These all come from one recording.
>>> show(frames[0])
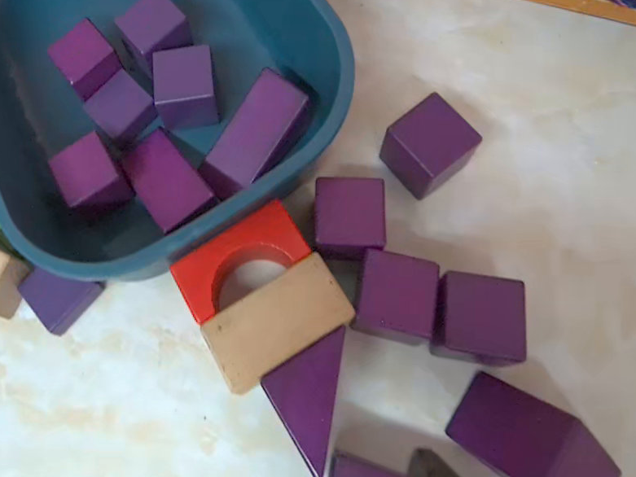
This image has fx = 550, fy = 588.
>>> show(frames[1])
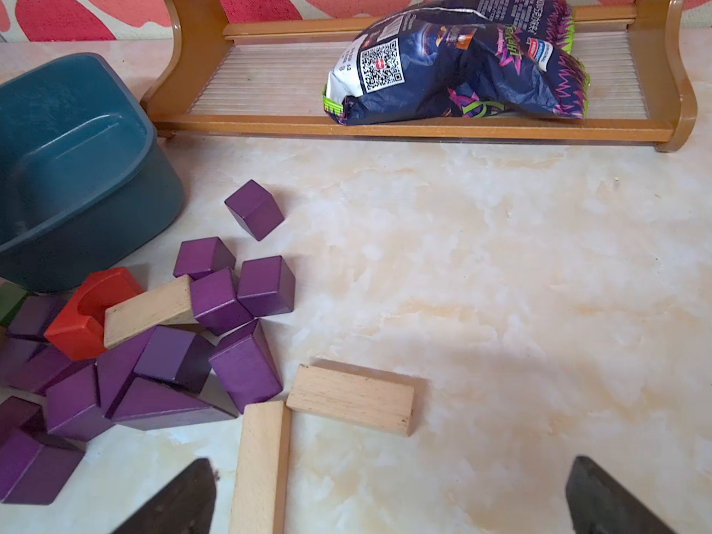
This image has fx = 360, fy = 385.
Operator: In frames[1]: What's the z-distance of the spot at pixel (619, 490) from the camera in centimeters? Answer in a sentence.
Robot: From the lens, the spot at pixel (619, 490) is about 7.7 cm away.
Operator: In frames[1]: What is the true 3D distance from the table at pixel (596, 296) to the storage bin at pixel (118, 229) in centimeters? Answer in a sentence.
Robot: A string stretched from the table at pixel (596, 296) to the storage bin at pixel (118, 229) would measure 36.1 cm.
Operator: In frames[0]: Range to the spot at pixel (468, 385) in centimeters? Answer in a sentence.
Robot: Along the camera's viewing axis, the spot at pixel (468, 385) is 26.4 cm out.
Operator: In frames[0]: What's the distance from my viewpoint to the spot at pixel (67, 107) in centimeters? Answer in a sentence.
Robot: The camera sees the spot at pixel (67, 107) at a depth of 28.6 cm.
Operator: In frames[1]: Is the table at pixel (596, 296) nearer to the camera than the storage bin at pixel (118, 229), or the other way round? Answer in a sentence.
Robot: In the comparison between the storage bin at pixel (118, 229) and the table at pixel (596, 296), the closer to the camera is the table.
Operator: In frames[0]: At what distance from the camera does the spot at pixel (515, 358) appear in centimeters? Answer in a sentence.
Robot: From where the picture was taken, the spot at pixel (515, 358) is about 24.0 cm away.
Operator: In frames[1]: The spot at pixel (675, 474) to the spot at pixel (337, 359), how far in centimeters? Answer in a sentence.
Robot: The spot at pixel (337, 359) lies at a distance from the spot at pixel (675, 474) of about 19.6 cm.
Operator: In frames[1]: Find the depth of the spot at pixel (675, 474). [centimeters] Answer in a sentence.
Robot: Measured from the camera, the spot at pixel (675, 474) is 17.3 cm away.
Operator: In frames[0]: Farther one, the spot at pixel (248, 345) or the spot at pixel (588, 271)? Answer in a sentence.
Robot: For the spot at pixel (248, 345) versus the spot at pixel (588, 271), the deeper object is the spot at pixel (588, 271).
